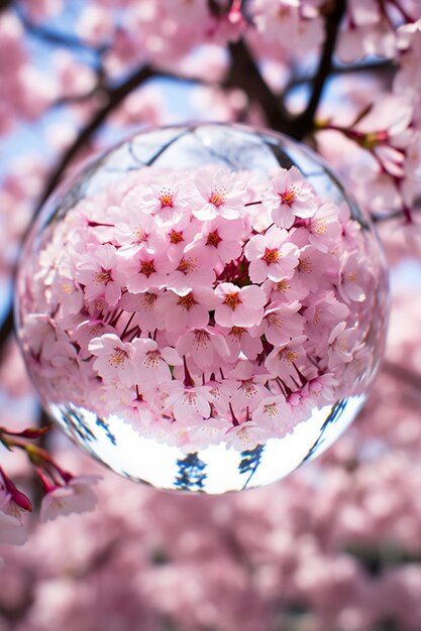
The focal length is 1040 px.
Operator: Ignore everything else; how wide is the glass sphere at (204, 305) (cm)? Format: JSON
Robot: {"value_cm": 8}
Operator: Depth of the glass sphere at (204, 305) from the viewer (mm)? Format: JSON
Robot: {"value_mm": 217}
